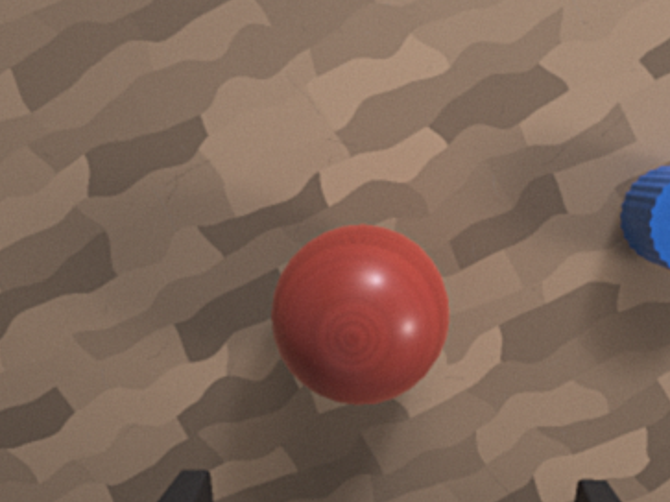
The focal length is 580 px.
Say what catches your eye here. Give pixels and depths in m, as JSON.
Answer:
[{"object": "ball", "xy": [360, 314], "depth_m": 0.192}]

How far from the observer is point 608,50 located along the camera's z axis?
0.230 metres

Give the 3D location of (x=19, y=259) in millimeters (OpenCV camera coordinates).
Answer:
(-141, 3, 279)

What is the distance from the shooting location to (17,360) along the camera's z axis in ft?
0.940

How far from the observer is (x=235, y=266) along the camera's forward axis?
0.266 metres

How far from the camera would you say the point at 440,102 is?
0.243m

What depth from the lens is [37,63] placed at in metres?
0.264

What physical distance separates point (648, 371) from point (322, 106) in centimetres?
18.8

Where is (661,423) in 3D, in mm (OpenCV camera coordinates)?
(148, 78, 251)

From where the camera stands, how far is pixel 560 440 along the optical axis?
0.848 ft

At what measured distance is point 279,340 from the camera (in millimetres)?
211

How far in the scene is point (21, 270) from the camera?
27.9 cm

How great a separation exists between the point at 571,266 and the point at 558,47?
95mm
